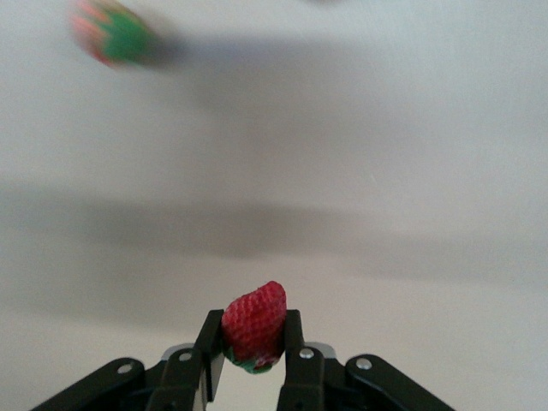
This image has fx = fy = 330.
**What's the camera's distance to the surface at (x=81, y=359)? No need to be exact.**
32 cm

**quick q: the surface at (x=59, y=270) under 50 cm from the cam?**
yep

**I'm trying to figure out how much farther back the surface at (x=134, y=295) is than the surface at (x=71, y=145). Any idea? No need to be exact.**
6 cm

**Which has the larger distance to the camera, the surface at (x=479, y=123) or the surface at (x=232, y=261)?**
the surface at (x=232, y=261)

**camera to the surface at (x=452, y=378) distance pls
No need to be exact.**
28 cm

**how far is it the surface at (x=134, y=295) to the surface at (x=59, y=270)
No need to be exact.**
6 cm

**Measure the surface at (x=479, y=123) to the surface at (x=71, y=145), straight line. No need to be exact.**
24 cm

